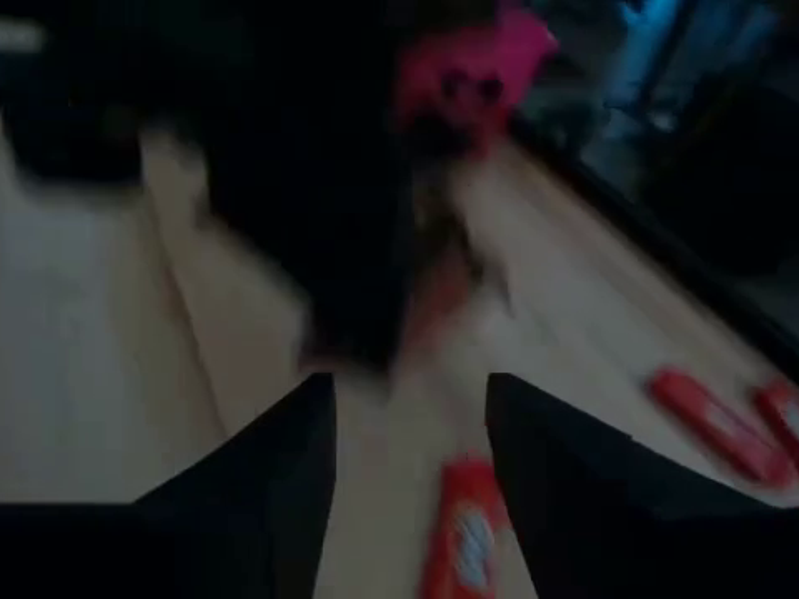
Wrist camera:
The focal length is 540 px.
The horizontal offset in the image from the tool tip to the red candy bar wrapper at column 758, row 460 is 8.6 inches to the right.
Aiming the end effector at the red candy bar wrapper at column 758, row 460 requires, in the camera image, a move down.
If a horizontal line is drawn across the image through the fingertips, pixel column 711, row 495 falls below it.
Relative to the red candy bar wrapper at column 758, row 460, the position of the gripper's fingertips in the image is higher.
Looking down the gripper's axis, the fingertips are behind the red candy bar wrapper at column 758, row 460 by 6.5 inches.
